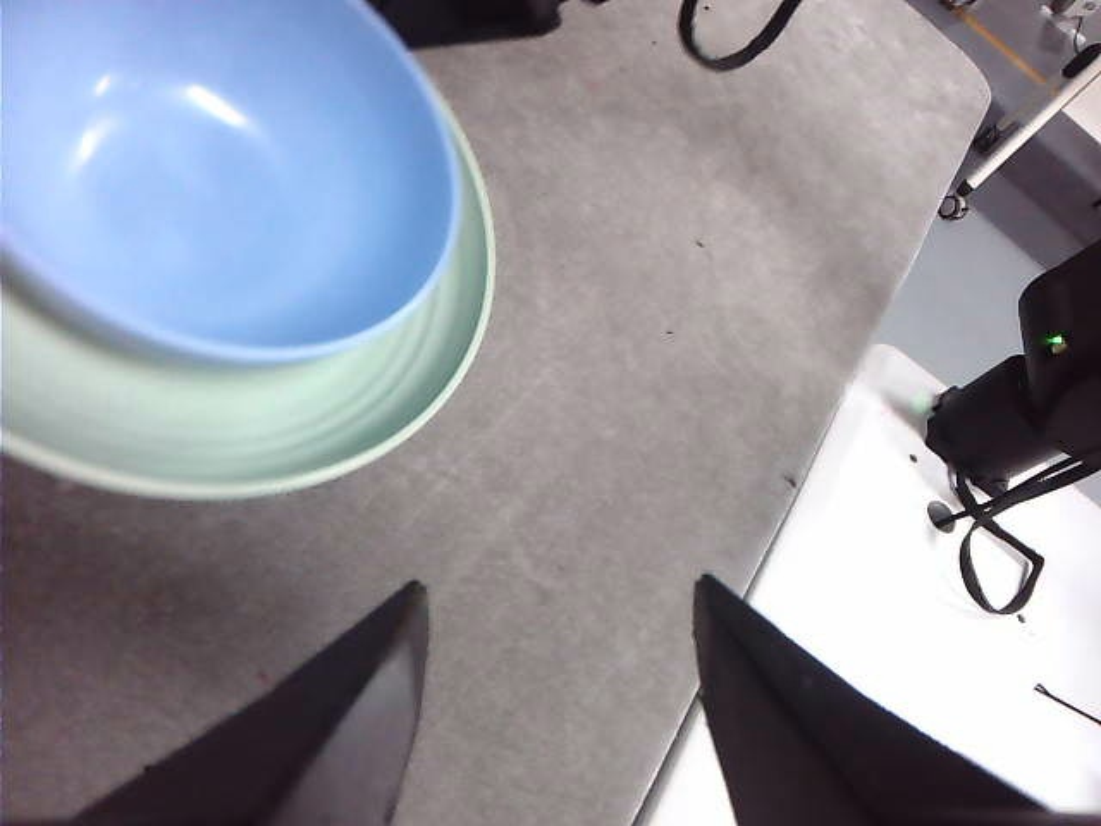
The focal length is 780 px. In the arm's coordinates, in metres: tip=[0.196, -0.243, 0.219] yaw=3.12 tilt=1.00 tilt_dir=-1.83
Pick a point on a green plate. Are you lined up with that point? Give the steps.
Green plate: pixel (97, 413)
Where the gripper would land, going straight down: (377, 793)
Error right in the image ≈ -0.107 m
Error up in the image ≈ 0.091 m
Image right, in the arm's axes = (cos(yaw), sin(yaw)) = (cos(3.12), sin(3.12)) = (-1.000, 0.022)
Image up, in the arm's axes = (-sin(yaw), cos(yaw)) = (-0.022, -1.000)
Move = error right · image right + error up · image up = -0.107 · (-1.000, 0.022) + 0.091 · (-0.022, -1.000) = (0.105, -0.093) m
New position = tip + move = (0.196, -0.243) + (0.105, -0.093) = (0.301, -0.336) m
Distance to move = √(0.105² + (-0.093)²) = 0.140 m
Lined up (within 0.02 m)? 0.140 ≥ 0.02, so no
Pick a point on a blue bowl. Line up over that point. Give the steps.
Blue bowl: pixel (231, 172)
Where the gripper would land, going straight down: (377, 793)
Error right in the image ≈ -0.089 m
Error up in the image ≈ 0.182 m
Image right, in the arm's axes = (cos(yaw), sin(yaw)) = (cos(3.12), sin(3.12)) = (-1.000, 0.022)
Image up, in the arm's axes = (-sin(yaw), cos(yaw)) = (-0.022, -1.000)
Move = error right · image right + error up · image up = -0.089 · (-1.000, 0.022) + 0.182 · (-0.022, -1.000) = (0.085, -0.184) m
New position = tip + move = (0.196, -0.243) + (0.085, -0.184) = (0.281, -0.427) m
Distance to move = √(0.085² + (-0.184)²) = 0.203 m
Lined up before the move (within 0.02 m)? 0.203 ≥ 0.02, so no
